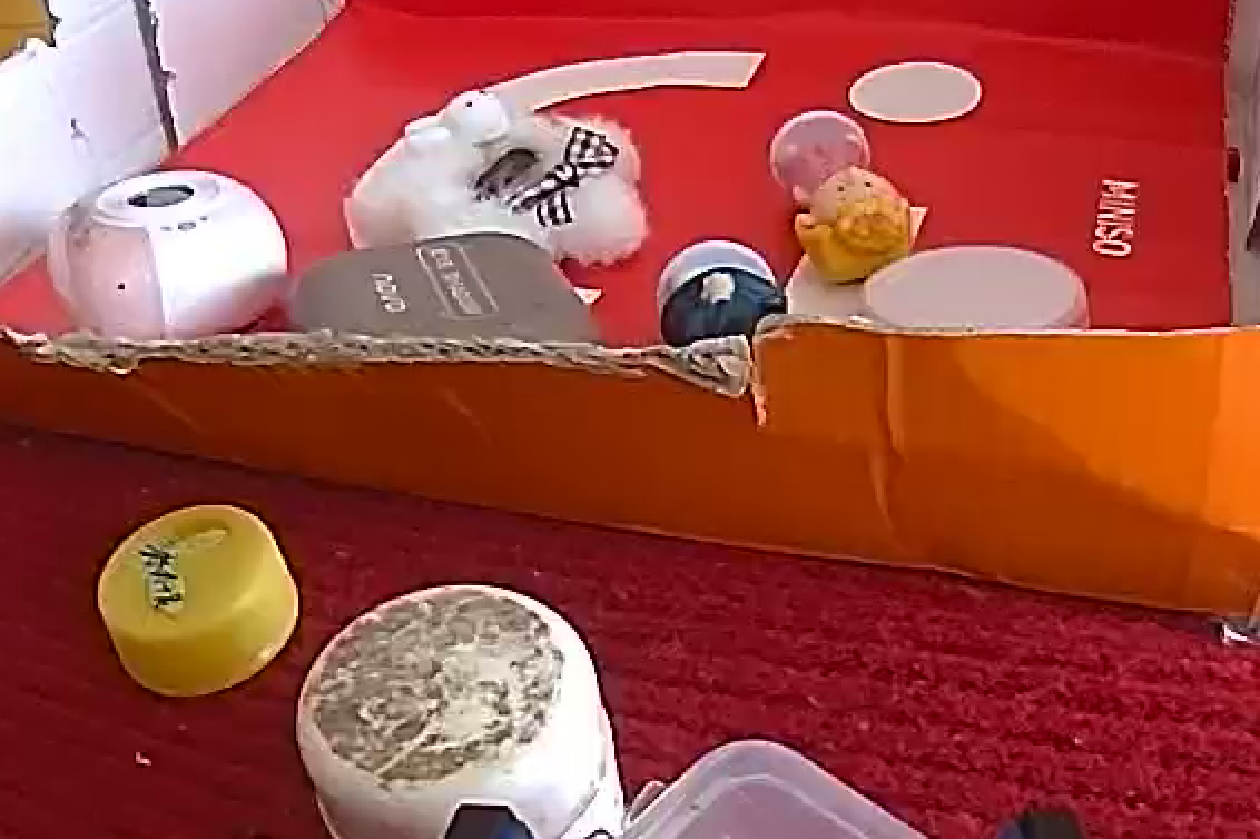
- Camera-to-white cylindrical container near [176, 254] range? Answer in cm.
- The white cylindrical container near [176, 254] has a depth from the camera of 22.9 centimeters.
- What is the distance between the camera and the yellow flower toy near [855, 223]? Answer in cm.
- In camera coordinates, the yellow flower toy near [855, 223] has a depth of 24.6 centimeters.
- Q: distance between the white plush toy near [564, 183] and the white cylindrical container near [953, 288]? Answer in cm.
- Taking depth into account, the white plush toy near [564, 183] and the white cylindrical container near [953, 288] are 8.6 centimeters apart.
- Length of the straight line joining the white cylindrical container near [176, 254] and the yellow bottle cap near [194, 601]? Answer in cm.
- Measured point to point, the white cylindrical container near [176, 254] and the yellow bottle cap near [194, 601] are 7.6 centimeters apart.
